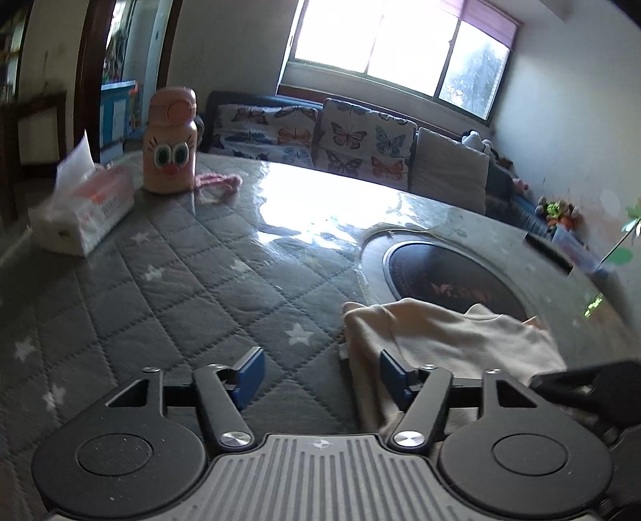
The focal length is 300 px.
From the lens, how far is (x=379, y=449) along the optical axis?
56mm

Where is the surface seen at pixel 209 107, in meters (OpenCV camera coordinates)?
(-0.690, -1.055, 1.485)

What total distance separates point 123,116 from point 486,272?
3.549 metres

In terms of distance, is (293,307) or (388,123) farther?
(388,123)

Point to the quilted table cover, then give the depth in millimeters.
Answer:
[168,289], 237 millimeters

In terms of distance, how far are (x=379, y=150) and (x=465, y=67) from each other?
5.524ft

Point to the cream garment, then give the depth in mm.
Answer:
(452, 344), 236 mm

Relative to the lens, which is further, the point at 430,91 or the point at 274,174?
the point at 430,91

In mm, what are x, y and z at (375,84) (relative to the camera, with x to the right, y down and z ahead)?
(439, -1674, 2103)

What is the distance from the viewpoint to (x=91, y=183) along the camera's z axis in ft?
0.784

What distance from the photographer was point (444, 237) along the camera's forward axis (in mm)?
479

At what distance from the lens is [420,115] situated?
89.25 inches

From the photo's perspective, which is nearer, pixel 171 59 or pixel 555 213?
pixel 171 59

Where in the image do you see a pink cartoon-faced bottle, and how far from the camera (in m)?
[170,142], 0.322 m

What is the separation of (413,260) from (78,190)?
0.414 meters

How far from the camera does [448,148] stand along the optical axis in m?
1.699

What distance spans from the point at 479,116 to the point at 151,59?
3.891m

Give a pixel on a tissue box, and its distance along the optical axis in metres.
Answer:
(81, 216), 0.213 metres

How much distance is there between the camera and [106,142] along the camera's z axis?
218.4 centimetres

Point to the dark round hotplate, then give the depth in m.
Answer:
(445, 276), 0.376 m

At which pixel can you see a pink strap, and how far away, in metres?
(220, 181), 0.398 metres

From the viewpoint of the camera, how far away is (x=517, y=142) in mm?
2018

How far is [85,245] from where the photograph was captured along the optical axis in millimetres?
227
